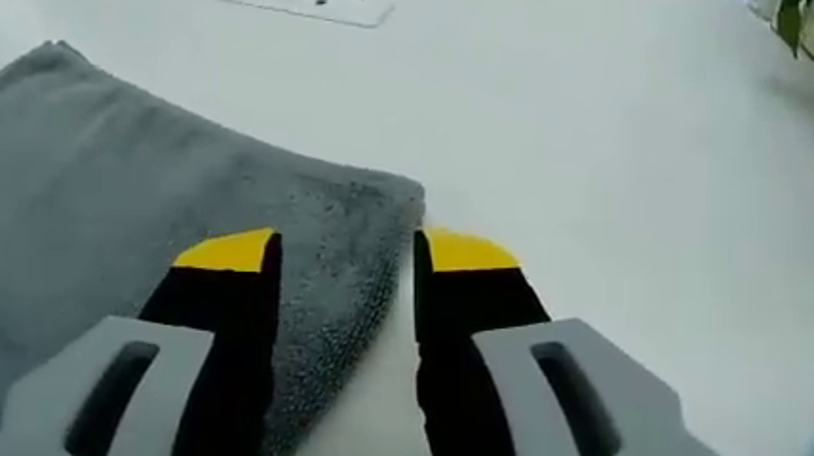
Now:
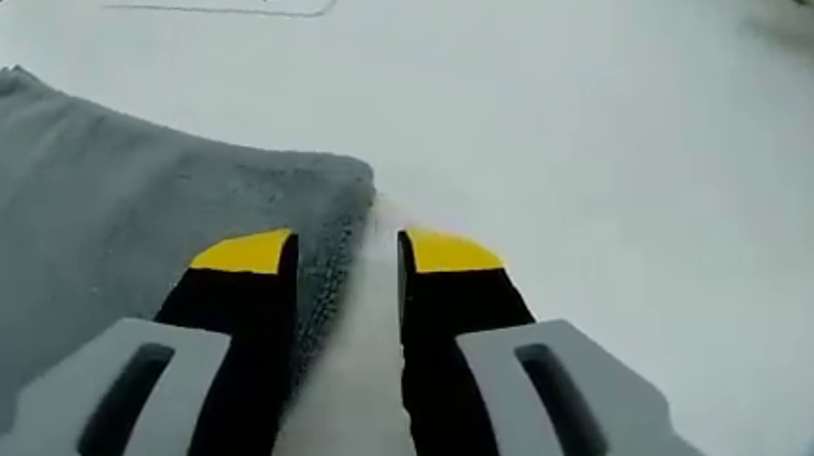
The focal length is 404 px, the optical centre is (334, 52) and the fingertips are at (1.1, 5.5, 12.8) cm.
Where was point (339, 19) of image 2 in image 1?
[390, 32]
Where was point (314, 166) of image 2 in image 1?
[371, 182]
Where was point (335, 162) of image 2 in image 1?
[391, 181]
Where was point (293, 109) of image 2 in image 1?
[349, 120]
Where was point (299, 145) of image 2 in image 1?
[358, 161]
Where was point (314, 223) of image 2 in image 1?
[370, 236]
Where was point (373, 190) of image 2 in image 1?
[424, 208]
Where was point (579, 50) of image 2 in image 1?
[615, 91]
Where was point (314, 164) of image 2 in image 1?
[371, 180]
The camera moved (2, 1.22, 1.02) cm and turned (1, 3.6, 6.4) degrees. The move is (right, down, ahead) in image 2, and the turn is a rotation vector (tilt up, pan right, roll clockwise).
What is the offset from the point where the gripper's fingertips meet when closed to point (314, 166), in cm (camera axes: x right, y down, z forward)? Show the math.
In image 1: (371, 182)
Lens distortion: small
Without the rotation = (371, 182) rotated by (-1, -3.6, -6.4) degrees = (360, 186)
Shift in x = 360 - 314 = 46 px
Pixels from centre = 360 - 334 = 26 px
Depth = (focal length · move right - pixels from centre · move ahead) / shift = (404 · 2 - 26 · 1.02) / 46 = (808 - 26.52) / 46 = 781.48 / 46 = 17.0 cm
Right of the camera = (x - centre x) · depth / focal length = (314 - 334) · 17.0 / 404 = -0.8 cm
Down from the camera = (y - centre y) · depth / focal length = (166 - 52) · 17.0 / 404 = 4.8 cm
From the fingertips = (right, down, depth) - fingertips = (-0.8, 4.8, 17.0) - (1.1, 5.5, 12.8) = (-1.9, -0.7, 4.2) cm
If I closed now, would that point be between the fingertips? no
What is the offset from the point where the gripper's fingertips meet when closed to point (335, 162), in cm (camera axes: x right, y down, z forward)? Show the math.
In image 1: (391, 181)
Lens distortion: small
Without the rotation = (391, 181) rotated by (-1, -3.6, -6.4) degrees = (380, 182)
Shift in x = 380 - 335 = 45 px
Pixels from centre = 380 - 334 = 46 px
Depth = (focal length · move right - pixels from centre · move ahead) / shift = (404 · 2 - 46 · 1.02) / 45 = (808 - 46.92) / 45 = 761.08 / 45 = 16.9 cm
Right of the camera = (x - centre x) · depth / focal length = (335 - 334) · 16.9 / 404 = 0.0 cm
Down from the camera = (y - centre y) · depth / focal length = (162 - 52) · 16.9 / 404 = 4.6 cm
From the fingertips = (right, down, depth) - fingertips = (0.0, 4.6, 16.9) - (1.1, 5.5, 12.8) = (-1.1, -0.9, 4.1) cm
If I closed now, would that point be between the fingertips? no
